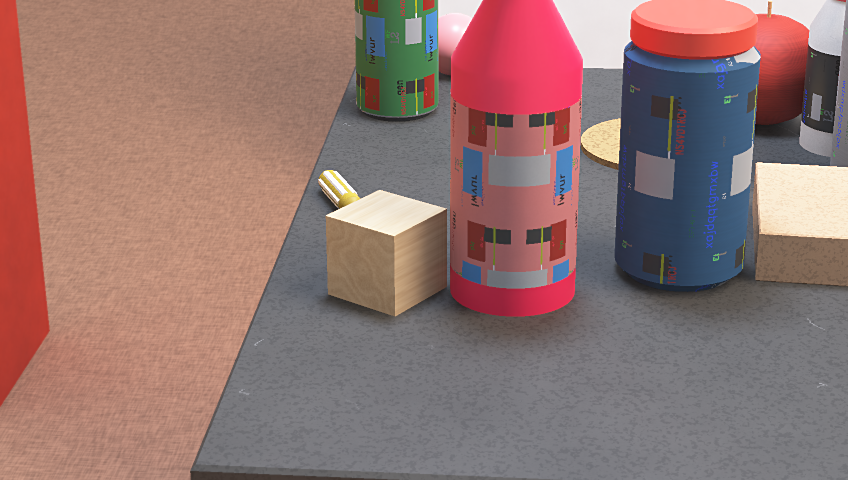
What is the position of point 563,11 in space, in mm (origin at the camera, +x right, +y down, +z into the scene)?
(123, -202, 1476)

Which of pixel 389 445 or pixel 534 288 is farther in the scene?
pixel 534 288

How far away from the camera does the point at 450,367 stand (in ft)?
2.50

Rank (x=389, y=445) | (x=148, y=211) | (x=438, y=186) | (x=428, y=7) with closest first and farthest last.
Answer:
1. (x=389, y=445)
2. (x=438, y=186)
3. (x=428, y=7)
4. (x=148, y=211)

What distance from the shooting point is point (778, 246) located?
835 millimetres

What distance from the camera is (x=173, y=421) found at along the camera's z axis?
231.8 cm

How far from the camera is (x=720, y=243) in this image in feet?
2.69

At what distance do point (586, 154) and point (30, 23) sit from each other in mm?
3346

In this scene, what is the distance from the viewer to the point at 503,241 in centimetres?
79.3

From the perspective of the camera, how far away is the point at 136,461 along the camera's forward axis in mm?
2221

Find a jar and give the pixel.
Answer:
[686, 143]

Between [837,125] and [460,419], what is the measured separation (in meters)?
0.35

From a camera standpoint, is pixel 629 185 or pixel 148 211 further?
pixel 148 211

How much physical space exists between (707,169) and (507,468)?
0.20 metres

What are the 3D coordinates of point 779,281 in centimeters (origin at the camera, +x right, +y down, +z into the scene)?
(17.9, 2.1, 84.3)

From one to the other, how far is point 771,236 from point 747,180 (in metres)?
0.03

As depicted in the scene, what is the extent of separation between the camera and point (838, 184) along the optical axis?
0.89 m

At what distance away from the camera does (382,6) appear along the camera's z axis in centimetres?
103.7
